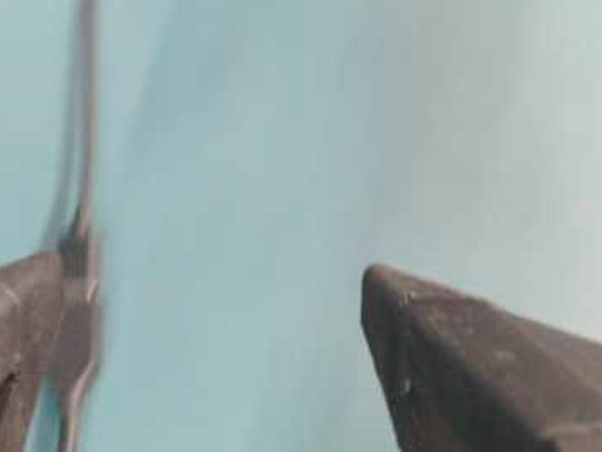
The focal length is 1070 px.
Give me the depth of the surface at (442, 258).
About 41.0 centimetres
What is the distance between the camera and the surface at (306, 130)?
About 40.7 centimetres
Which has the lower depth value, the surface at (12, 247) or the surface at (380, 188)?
The surface at (12, 247)
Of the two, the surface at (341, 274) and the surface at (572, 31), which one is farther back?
The surface at (572, 31)
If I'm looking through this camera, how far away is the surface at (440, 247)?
About 41.1 centimetres
